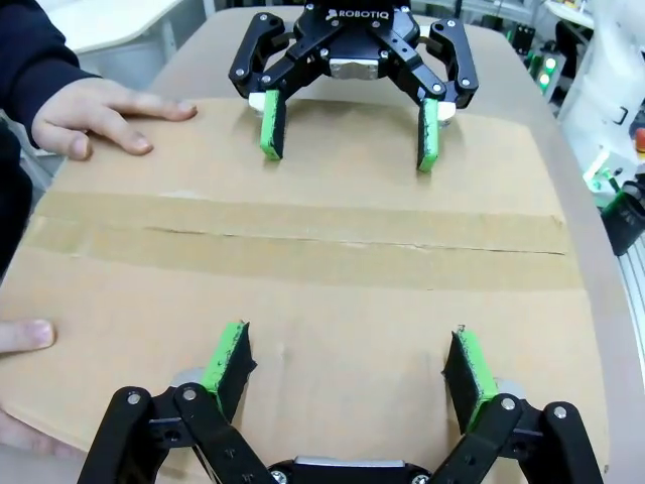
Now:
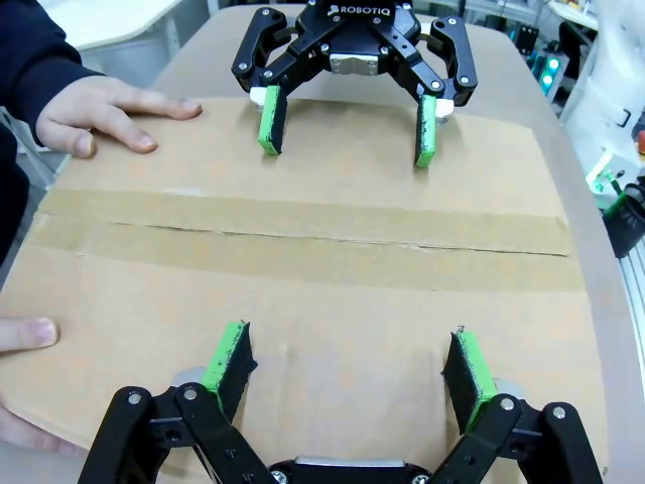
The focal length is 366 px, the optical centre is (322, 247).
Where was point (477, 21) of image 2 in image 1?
[473, 22]
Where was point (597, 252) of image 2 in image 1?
[595, 250]
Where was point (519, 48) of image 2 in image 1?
[516, 48]
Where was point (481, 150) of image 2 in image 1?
[478, 149]
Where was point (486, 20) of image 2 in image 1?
[482, 20]
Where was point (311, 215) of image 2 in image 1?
[308, 214]
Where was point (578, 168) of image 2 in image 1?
[576, 167]
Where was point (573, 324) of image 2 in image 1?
[573, 321]
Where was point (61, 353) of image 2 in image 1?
[58, 354]
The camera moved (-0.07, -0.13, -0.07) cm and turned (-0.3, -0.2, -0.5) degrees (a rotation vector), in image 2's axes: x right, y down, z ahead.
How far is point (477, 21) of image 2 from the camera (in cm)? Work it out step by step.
In image 1: (473, 22)
Lens distortion: too large to triangulate
Estimated depth ≈ 124.6 cm
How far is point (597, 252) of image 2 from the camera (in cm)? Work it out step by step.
In image 1: (595, 250)
Lens distortion: too large to triangulate
Estimated depth ≈ 30.4 cm
